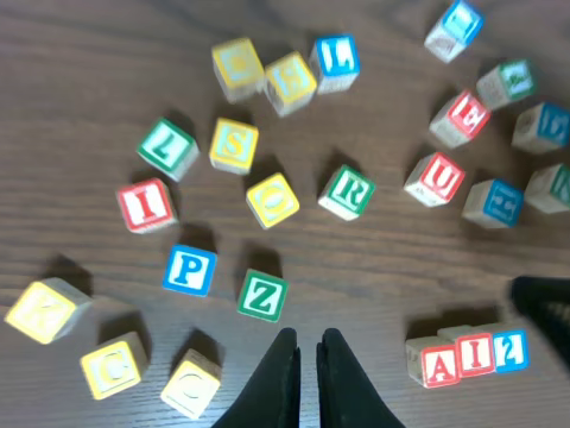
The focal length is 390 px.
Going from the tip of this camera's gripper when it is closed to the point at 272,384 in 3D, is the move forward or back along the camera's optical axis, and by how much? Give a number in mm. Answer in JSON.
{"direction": "back", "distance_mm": 27}

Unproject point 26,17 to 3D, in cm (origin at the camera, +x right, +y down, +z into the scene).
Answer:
(-19.5, -14.8, 30.0)

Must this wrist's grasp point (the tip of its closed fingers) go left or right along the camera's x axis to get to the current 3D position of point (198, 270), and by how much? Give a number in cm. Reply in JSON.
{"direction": "left", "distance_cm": 6.3}

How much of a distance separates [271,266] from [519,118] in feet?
0.864

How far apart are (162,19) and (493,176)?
312mm

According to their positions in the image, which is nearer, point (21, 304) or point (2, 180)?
point (21, 304)

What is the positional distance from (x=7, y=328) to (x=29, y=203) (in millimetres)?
88

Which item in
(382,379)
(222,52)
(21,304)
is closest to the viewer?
(21,304)

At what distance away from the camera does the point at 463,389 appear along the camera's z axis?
1.037ft

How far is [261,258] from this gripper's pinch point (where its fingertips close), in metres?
0.211

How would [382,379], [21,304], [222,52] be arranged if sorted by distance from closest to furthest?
[21,304], [222,52], [382,379]

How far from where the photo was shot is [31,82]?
0.969 feet

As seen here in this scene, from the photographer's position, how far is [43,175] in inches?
11.43

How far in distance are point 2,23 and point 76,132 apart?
0.098m

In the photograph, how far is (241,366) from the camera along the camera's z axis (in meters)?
0.296

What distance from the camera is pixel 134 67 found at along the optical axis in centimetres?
30.6

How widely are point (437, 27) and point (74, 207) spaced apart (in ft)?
1.056

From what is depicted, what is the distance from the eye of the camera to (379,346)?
0.310 metres

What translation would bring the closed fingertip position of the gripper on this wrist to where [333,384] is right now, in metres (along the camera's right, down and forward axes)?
(0.004, -0.003, -0.027)

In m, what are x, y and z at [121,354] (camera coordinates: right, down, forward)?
(-0.107, 0.092, 0.257)

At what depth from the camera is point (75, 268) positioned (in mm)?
287

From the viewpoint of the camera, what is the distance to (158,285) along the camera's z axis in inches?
11.55

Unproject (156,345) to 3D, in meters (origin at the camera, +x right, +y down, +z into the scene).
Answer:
(-0.095, 0.097, 0.290)

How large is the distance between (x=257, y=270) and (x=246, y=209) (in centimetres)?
4.8

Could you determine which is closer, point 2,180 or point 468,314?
point 2,180

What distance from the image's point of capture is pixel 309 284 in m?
0.308
